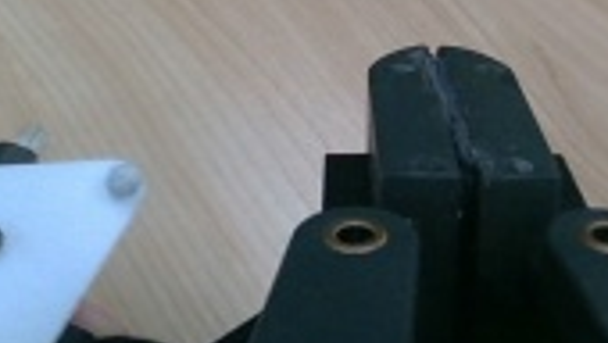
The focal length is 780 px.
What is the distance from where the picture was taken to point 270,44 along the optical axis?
31.7cm

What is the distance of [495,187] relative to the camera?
0.07 metres

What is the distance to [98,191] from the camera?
132 mm

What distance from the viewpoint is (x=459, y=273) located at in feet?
0.27

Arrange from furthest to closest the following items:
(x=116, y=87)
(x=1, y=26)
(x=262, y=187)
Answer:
(x=1, y=26)
(x=116, y=87)
(x=262, y=187)

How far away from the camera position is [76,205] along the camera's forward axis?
0.13 meters

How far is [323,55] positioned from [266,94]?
0.097ft

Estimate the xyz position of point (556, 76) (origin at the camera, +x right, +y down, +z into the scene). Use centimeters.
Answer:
(10.1, -3.7, 30.1)

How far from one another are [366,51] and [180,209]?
0.10 m

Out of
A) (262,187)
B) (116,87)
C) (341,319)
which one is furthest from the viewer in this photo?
(116,87)

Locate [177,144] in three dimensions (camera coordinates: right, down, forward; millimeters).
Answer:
(-46, -11, 293)

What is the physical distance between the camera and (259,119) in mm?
297

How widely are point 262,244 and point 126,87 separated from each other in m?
0.09

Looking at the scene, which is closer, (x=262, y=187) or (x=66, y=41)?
(x=262, y=187)

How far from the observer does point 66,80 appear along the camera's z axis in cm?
31.2

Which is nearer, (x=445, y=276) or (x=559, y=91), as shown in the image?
(x=445, y=276)

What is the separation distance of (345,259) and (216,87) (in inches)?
9.63

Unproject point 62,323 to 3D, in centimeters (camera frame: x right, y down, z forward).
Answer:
(-3.5, 2.2, 12.2)

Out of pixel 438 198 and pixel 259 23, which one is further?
pixel 259 23

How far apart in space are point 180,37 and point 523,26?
0.14 m

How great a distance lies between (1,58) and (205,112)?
0.09m

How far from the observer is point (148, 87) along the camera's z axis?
0.31 m

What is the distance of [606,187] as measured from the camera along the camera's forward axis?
0.893 ft
